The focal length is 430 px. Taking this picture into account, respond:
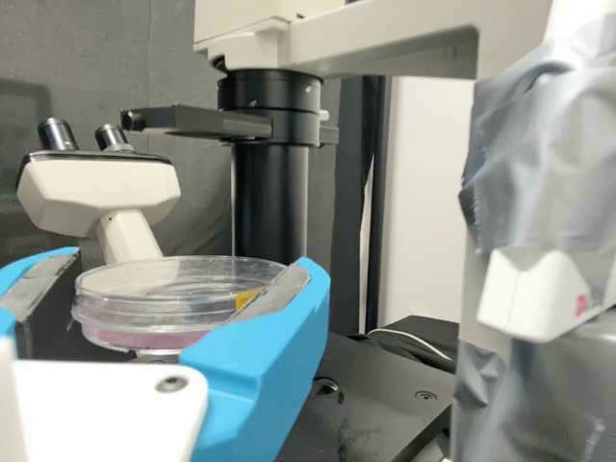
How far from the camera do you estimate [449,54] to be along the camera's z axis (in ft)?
0.555

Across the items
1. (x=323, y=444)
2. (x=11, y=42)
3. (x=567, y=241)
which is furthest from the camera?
(x=11, y=42)

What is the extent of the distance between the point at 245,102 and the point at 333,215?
780 millimetres

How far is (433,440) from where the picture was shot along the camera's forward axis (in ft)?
0.774

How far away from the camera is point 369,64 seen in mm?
191

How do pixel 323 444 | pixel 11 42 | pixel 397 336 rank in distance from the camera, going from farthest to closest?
1. pixel 397 336
2. pixel 11 42
3. pixel 323 444

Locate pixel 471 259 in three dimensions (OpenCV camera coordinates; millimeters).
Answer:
(59, 10, 157)

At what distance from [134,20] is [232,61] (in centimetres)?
46.1

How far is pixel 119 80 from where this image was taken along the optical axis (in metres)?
0.580

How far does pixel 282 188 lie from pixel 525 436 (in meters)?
0.151

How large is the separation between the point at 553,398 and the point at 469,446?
42 mm

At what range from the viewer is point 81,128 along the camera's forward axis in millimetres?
553

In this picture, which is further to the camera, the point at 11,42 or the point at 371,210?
the point at 371,210

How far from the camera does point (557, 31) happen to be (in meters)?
0.126

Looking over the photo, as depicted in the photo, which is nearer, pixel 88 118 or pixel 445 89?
pixel 88 118

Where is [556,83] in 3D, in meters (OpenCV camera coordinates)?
(0.069, -0.041, 0.122)

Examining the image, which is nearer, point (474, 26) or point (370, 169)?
point (474, 26)

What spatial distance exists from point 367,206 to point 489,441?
896 mm

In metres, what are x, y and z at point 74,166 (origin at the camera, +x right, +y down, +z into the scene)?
(-0.188, -0.051, 0.352)

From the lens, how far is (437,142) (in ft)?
3.037

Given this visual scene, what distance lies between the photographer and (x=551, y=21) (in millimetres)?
129

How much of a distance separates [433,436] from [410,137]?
814mm

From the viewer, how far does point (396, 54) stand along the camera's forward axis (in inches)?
7.01
